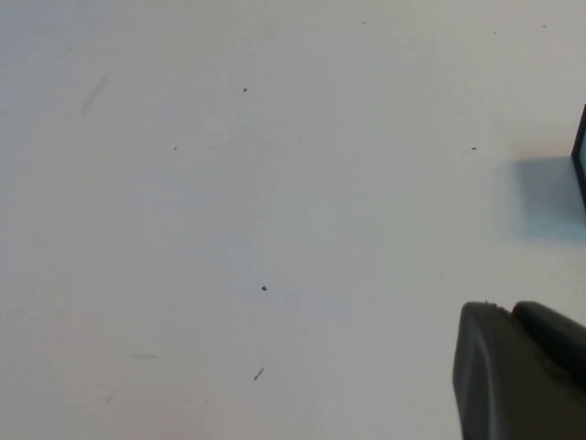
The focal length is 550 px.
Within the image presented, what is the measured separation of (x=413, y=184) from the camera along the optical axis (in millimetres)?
303

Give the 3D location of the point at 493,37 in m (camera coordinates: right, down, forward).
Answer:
(0.144, -0.138, 0.395)

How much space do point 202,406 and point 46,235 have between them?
137mm

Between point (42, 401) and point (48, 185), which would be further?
point (48, 185)

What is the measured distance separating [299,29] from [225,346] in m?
0.270

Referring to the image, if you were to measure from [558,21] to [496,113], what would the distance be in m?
0.118

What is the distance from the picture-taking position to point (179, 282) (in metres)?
0.269

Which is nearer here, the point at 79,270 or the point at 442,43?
the point at 79,270

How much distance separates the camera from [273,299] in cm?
25.8

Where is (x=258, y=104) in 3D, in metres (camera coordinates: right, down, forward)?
(-0.020, -0.083, 0.364)

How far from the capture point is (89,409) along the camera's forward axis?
0.230 metres

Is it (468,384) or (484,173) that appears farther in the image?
(484,173)

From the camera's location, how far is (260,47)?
1.339 ft

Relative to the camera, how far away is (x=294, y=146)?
33.4 cm

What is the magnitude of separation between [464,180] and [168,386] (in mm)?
185

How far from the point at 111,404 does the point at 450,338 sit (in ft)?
0.473

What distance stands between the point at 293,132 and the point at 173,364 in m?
0.165

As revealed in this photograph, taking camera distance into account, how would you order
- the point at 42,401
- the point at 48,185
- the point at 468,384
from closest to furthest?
the point at 468,384 → the point at 42,401 → the point at 48,185

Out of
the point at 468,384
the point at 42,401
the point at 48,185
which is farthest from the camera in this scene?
the point at 48,185

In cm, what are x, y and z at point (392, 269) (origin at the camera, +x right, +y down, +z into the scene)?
(4.9, 1.8, 26.5)

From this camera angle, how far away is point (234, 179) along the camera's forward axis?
31.8 centimetres

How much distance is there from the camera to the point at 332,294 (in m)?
0.258

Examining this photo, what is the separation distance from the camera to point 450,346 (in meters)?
0.236
